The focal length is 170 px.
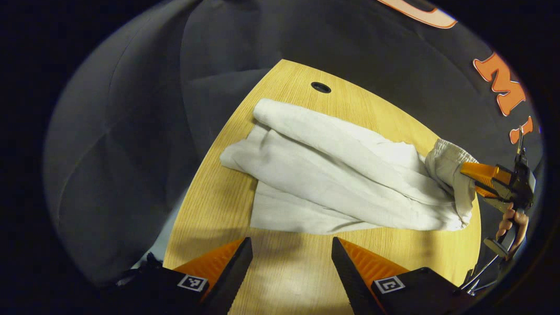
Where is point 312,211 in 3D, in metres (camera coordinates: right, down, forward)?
(0.039, 0.073, 0.189)

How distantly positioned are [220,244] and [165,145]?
0.430 meters

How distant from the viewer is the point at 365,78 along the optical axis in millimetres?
439

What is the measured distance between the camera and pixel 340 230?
0.179 m

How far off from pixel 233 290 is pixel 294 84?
441 millimetres

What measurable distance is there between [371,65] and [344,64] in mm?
83

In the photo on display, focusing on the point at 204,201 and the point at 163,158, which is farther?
the point at 163,158

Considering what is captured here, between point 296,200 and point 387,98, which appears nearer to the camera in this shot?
point 296,200

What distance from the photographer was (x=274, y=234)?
16.3 cm

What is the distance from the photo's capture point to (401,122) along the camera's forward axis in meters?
0.433

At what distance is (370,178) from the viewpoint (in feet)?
0.774

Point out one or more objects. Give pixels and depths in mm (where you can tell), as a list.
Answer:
- cuffs [233, 155]: 204 mm
- waist [447, 163]
- counter [293, 300]
- white trousers [335, 182]: 218 mm

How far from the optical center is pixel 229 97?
484 millimetres

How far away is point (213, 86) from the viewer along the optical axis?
42.1cm

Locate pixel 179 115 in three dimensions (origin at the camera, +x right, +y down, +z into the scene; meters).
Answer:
(-0.289, -0.144, 0.407)

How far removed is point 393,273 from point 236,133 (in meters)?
0.256

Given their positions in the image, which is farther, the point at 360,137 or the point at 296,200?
the point at 360,137

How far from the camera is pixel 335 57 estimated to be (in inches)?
16.01
